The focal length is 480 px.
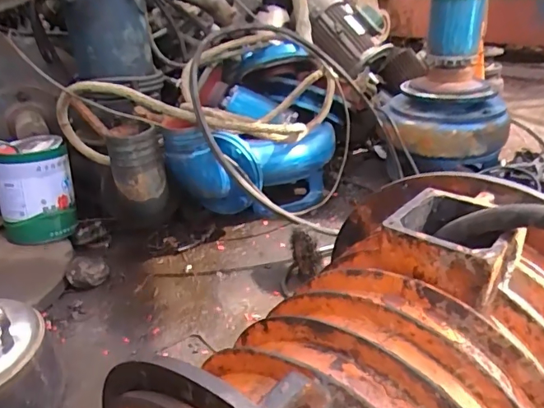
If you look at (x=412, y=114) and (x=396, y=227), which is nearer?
(x=396, y=227)

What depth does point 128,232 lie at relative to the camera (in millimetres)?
1217

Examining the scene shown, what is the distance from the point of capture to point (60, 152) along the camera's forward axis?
112.9 cm

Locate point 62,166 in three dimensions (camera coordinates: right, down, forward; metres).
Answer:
(-0.501, -0.090, 1.138)

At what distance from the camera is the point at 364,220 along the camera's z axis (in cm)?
61.5

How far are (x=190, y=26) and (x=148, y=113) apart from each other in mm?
617

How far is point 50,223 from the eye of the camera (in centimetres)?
113.0

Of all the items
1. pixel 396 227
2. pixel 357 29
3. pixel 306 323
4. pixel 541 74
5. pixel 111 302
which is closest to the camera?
pixel 306 323

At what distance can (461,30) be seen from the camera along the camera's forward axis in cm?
113.3

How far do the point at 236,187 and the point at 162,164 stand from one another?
0.17 m

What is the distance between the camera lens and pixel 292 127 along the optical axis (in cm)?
100.8

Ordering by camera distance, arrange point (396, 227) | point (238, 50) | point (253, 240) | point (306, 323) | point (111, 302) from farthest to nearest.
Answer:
point (238, 50) > point (253, 240) > point (111, 302) > point (396, 227) > point (306, 323)

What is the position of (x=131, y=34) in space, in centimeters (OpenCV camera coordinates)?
(-36.1, -43.6, 122.1)

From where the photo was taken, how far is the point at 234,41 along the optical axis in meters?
1.24

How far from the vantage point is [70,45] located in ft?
4.38

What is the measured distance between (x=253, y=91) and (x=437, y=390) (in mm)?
1108

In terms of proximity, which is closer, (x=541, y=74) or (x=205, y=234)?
(x=205, y=234)

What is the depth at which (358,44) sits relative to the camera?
4.987 feet

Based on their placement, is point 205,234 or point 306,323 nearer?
point 306,323

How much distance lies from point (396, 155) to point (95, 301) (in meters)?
0.86

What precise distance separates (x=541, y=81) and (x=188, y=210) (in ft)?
5.84

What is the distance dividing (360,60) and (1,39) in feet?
3.35

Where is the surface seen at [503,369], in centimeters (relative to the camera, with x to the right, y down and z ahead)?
(18.2, 13.0, 37.4)
